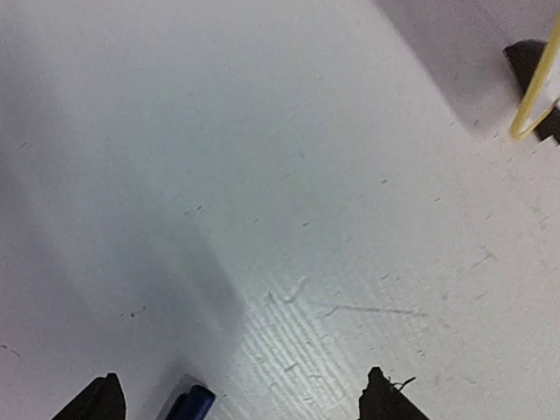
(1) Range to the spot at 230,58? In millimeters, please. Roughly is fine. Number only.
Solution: 172
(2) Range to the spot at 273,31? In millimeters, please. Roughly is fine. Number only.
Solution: 181
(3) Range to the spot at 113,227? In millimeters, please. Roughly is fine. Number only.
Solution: 149
